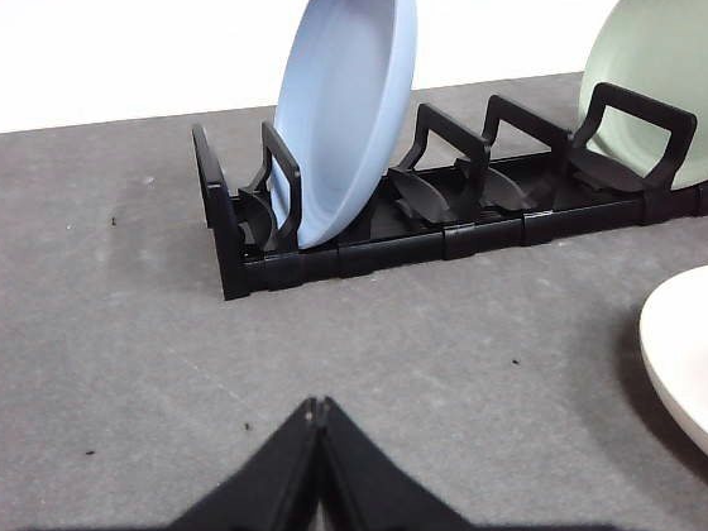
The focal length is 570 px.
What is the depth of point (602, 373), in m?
0.303
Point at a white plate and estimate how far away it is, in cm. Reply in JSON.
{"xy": [343, 100], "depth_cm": 40.2}
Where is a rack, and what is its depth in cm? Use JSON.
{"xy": [467, 207], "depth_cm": 39.8}
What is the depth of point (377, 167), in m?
0.315
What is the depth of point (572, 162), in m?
0.494
